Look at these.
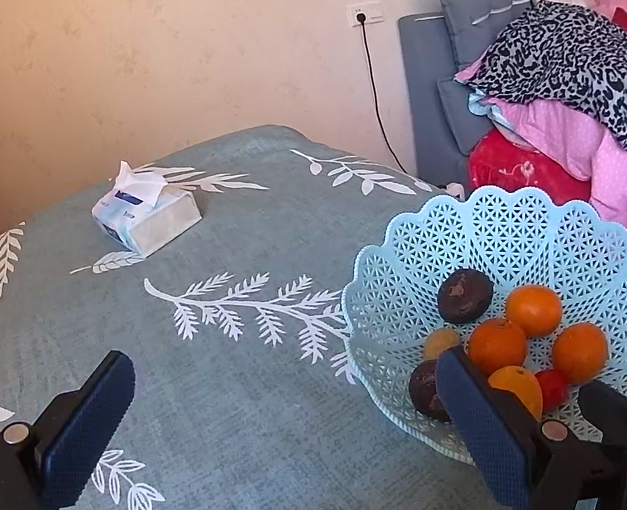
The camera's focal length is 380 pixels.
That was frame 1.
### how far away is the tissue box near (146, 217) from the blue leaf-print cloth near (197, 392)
8.7 inches

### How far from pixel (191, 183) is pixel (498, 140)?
49.1 inches

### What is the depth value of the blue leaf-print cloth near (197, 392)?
9.9 inches

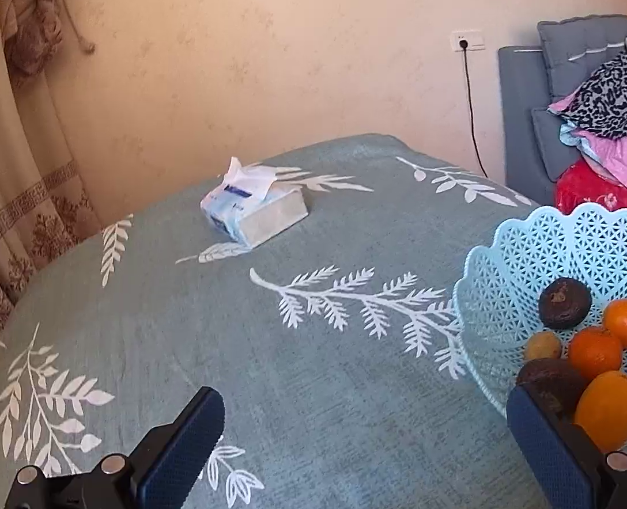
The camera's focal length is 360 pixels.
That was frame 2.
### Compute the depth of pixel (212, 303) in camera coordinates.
13.8 inches

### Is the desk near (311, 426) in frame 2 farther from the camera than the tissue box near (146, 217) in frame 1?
No

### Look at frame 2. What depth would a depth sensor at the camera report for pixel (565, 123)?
43.8 inches

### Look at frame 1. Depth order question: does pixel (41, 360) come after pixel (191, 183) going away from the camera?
No

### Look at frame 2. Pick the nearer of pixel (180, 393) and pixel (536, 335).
Pixel (536, 335)

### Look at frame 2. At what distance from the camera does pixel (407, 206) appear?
16.3 inches

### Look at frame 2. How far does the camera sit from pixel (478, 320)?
8.2 inches

